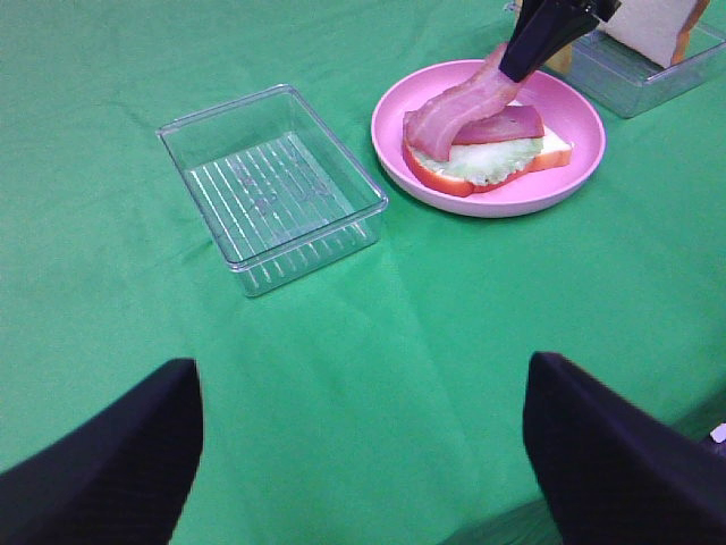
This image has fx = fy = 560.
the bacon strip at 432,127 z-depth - 50.1cm
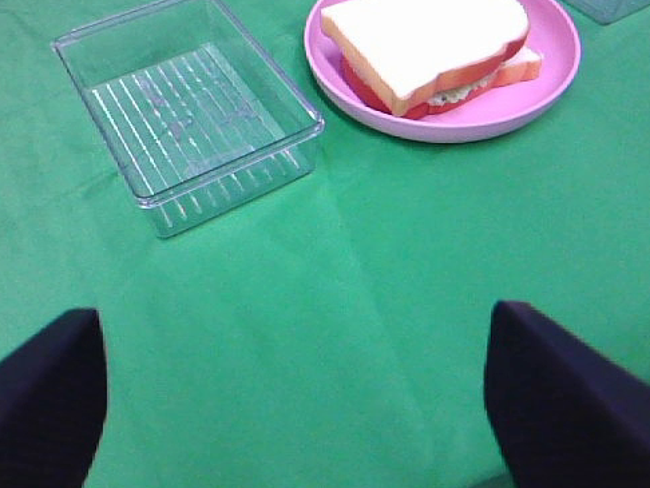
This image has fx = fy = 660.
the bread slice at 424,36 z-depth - 48.6cm
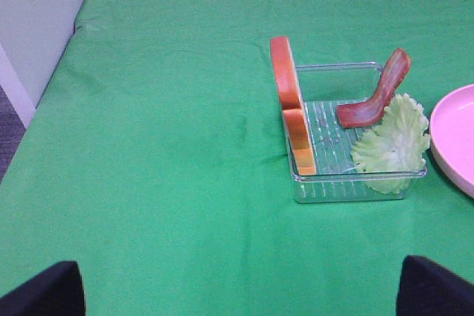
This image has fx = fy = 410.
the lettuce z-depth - 46.9cm
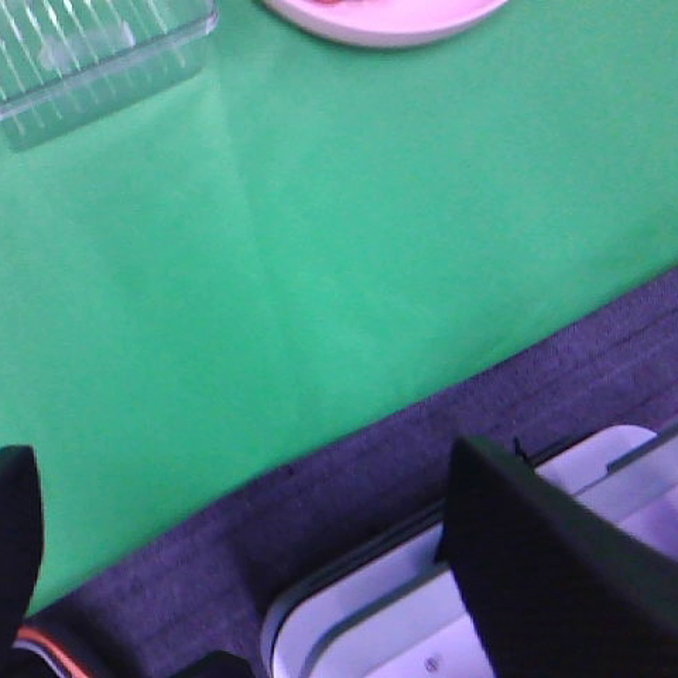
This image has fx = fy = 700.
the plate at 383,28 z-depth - 39.1cm
